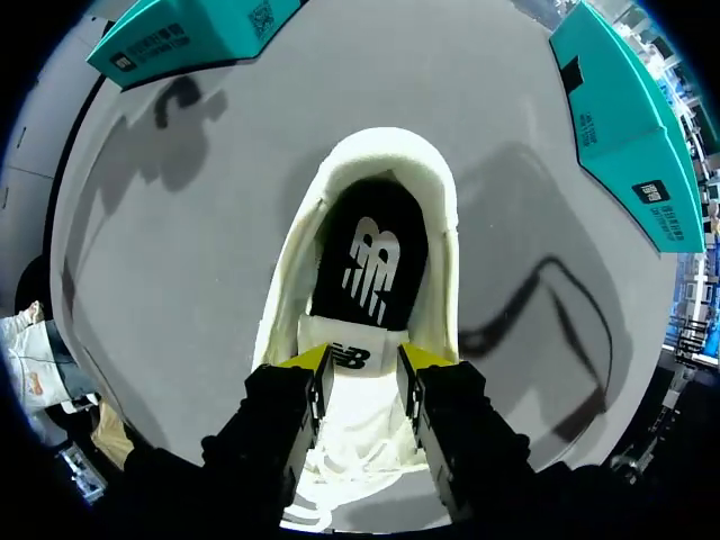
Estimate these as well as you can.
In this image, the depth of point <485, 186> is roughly 18.3 centimeters.
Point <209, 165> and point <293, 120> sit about 9.1 centimeters from each other.
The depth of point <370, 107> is 18.2 centimeters.
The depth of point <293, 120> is 18.2 centimeters.
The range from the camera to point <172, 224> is 18.1 centimeters.
